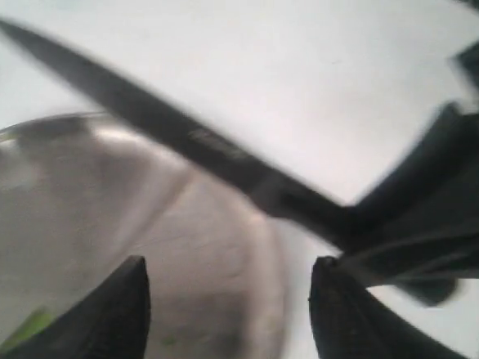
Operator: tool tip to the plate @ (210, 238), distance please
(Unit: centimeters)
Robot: Roughly 16.8 cm
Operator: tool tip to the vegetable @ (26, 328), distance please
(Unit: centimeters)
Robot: Roughly 17.1 cm
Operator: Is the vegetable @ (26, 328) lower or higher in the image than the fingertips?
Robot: Lower
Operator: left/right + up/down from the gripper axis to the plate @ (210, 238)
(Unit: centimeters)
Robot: 1.3 cm left, then 6.9 cm down
